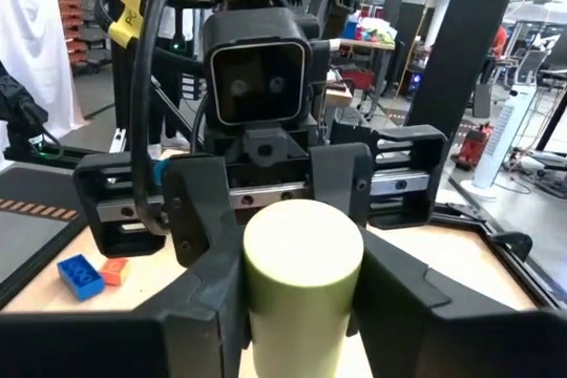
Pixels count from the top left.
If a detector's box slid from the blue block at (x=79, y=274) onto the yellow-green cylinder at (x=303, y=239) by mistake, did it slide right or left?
Right.
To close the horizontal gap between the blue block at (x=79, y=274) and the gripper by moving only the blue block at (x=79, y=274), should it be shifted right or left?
Right.
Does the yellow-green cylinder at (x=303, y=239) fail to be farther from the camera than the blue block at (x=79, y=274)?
Yes.
